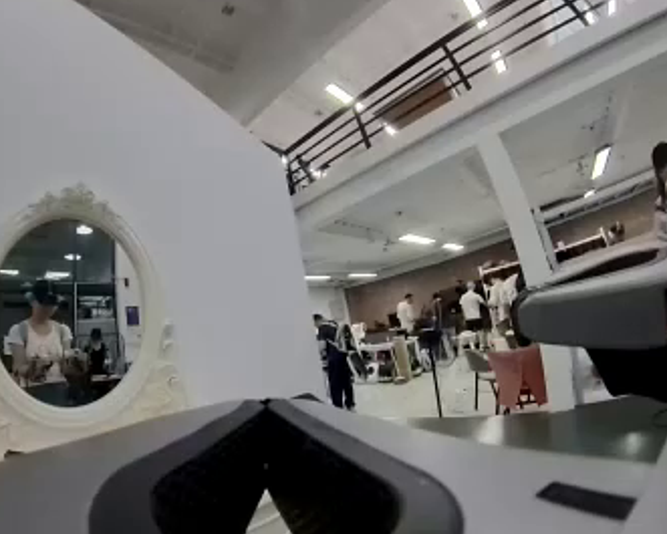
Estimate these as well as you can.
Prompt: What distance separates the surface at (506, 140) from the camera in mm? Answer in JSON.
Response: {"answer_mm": 2846}

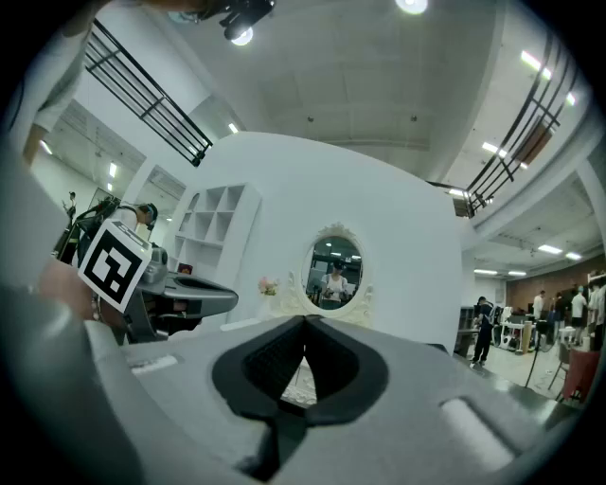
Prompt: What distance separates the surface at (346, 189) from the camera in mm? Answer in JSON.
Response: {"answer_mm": 1179}

